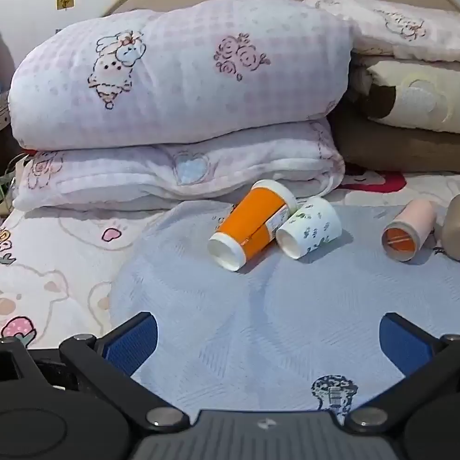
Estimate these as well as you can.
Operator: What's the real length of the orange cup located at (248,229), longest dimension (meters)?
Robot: 0.152 m.
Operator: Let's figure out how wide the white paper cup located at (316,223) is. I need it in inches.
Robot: 2.5 in.
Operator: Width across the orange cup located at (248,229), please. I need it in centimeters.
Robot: 7.1 cm.
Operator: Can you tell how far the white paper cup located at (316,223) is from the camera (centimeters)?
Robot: 49.8 cm.
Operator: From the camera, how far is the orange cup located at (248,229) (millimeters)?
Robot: 484 mm.
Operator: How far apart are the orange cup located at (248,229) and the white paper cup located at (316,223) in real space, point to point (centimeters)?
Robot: 9.7 cm.
